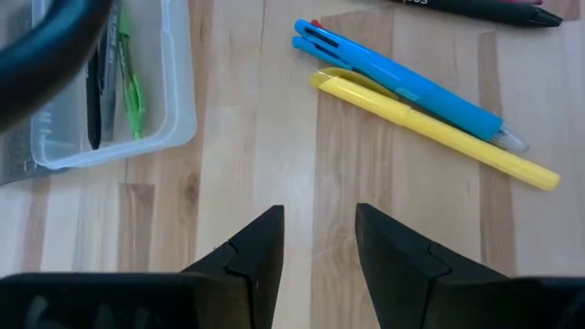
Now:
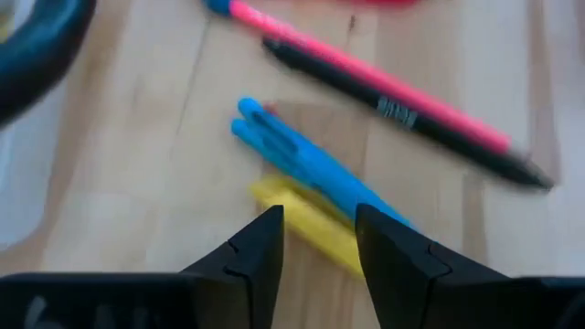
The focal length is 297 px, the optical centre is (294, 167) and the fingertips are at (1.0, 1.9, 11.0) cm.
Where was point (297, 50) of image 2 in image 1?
out of view
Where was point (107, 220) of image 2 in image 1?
[229, 122]
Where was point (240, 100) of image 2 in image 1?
[295, 22]
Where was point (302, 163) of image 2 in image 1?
[343, 55]
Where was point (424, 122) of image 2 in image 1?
out of view
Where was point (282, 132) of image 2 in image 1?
[326, 36]
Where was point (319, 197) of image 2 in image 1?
[360, 77]
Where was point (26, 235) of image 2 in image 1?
[190, 138]
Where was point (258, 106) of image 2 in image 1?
[307, 24]
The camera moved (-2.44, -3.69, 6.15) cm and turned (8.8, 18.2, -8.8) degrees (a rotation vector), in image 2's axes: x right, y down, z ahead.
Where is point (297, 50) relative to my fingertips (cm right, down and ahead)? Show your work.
Same point in image 1: out of view, so can't triangulate
Estimated depth ~ 14.4 cm
Right of the camera = (x - centre x) * depth / focal length = (297 - 294) * 14.4 / 297 = 0.1 cm
Down from the camera = (y - centre y) * depth / focal length = (50 - 167) * 14.4 / 297 = -5.7 cm
From the fingertips = (right, down, depth) - fingertips = (0.1, -5.7, 14.4) - (1.0, 1.9, 11.0) = (-0.9, -7.6, 3.4) cm
Is that point where the fingertips would close? no
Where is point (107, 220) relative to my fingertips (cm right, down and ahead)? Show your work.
Same point in image 1: (229, 122)
Lens distortion: small
Corrected for the turn = (229, 122) rotated by (-8.8, -18.2, 8.8) degrees = (126, 147)
Disparity in y = 147 - 220 = -73 px
Pixels from centre = 147 - 167 = -20 px
Depth = (focal length * move down - pixels from centre * move ahead) / disparity = (297 * (-3.69) - (-20) * 6.15) / (-73) = (-1095.93 - (-123)) / (-73) = -972.93 / (-73) = 13.3 cm
Right of the camera = (x - centre x) * depth / focal length = (107 - 294) * 13.3 / 297 = -8.4 cm
Down from the camera = (y - centre y) * depth / focal length = (220 - 167) * 13.3 / 297 = 2.4 cm
From the fingertips = (right, down, depth) - fingertips = (-8.4, 2.4, 13.3) - (1.0, 1.9, 11.0) = (-9.4, 0.5, 2.3) cm
Is that point where the fingertips would close? no
